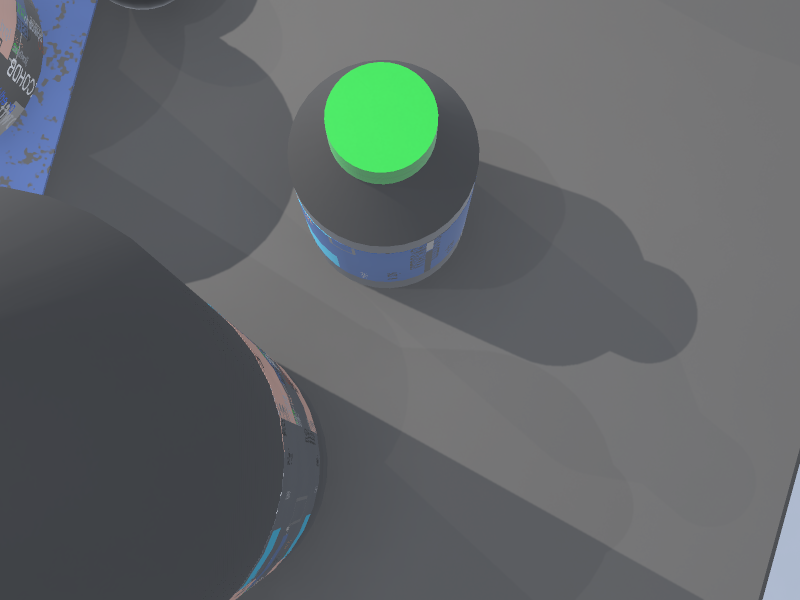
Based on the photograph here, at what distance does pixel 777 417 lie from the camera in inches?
16.59

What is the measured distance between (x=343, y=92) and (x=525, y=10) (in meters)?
0.147

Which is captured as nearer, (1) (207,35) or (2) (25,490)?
(2) (25,490)

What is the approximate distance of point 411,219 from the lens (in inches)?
13.46

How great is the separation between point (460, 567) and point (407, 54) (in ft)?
0.603

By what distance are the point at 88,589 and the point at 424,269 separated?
252 mm

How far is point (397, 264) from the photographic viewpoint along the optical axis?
1.247 feet

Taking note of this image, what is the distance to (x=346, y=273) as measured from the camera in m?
0.419

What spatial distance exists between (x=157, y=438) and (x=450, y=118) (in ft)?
0.621

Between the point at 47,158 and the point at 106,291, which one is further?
the point at 47,158

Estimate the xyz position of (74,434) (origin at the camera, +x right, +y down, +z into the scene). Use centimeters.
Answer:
(-4.3, 1.8, 15.8)

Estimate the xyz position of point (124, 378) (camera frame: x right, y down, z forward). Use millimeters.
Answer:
(-39, 11, 170)

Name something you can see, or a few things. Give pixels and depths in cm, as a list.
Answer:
- bottle (384, 170): 31.5 cm

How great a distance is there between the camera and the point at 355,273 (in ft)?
1.339

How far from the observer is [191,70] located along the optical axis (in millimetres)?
439

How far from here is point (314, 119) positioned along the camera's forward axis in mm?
342

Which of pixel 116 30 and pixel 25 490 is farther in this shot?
pixel 116 30

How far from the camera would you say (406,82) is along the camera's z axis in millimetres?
319
